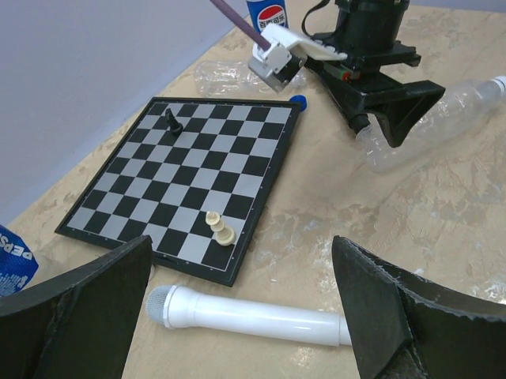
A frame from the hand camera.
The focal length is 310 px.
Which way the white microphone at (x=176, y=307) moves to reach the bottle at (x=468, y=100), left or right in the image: right.
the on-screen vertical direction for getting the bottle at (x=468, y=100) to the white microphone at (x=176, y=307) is down
